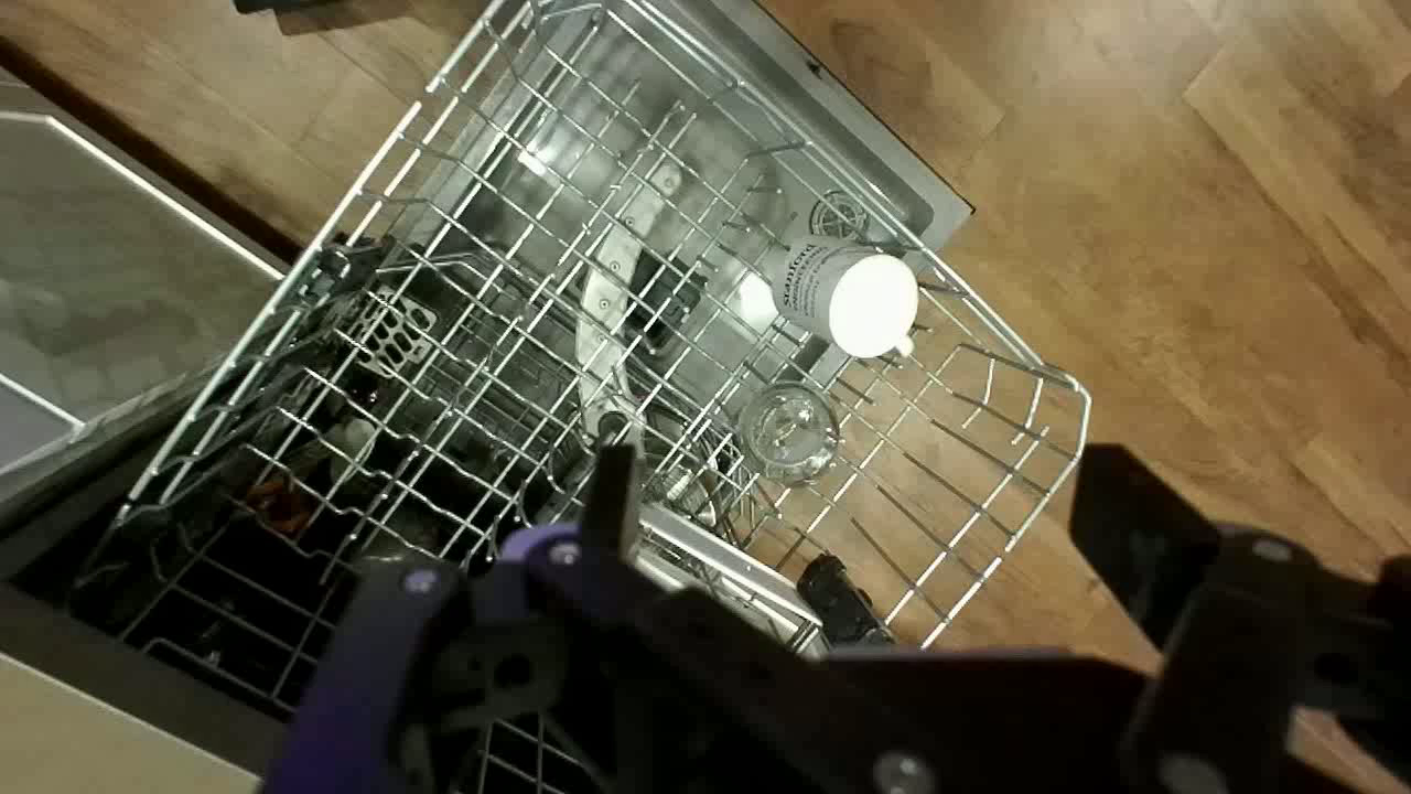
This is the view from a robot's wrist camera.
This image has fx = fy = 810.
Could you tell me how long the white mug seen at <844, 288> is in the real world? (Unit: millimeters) 119 mm
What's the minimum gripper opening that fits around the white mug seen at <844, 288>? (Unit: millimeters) 81 mm
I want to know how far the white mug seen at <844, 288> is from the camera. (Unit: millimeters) 604 mm
